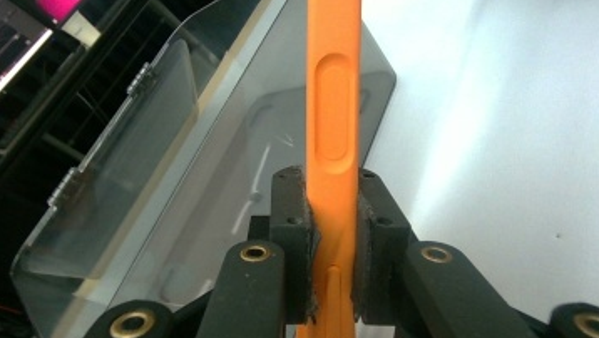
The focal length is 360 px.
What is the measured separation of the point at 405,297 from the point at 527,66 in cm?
17.4

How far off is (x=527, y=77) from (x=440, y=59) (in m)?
0.058

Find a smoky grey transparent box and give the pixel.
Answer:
(188,181)

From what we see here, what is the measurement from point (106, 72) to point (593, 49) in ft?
5.452

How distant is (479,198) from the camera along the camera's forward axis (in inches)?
6.72

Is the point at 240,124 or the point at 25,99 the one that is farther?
the point at 25,99

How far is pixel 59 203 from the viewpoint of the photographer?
0.253 m

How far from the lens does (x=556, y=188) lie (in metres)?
0.153

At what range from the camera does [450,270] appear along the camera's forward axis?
68 millimetres

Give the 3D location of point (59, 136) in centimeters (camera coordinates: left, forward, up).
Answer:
(93.2, 138.1, 12.6)

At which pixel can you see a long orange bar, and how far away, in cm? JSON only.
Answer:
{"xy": [333, 116], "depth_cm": 8.6}

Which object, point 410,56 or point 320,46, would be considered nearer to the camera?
point 320,46

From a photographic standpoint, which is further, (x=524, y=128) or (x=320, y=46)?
(x=524, y=128)

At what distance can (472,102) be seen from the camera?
0.663ft

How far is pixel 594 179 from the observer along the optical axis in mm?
146

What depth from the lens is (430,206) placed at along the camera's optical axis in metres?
0.184

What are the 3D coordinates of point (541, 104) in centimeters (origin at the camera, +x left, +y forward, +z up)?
(-11.6, 17.7, 3.1)

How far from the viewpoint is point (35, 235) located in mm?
243

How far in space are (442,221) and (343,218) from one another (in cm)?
10.6
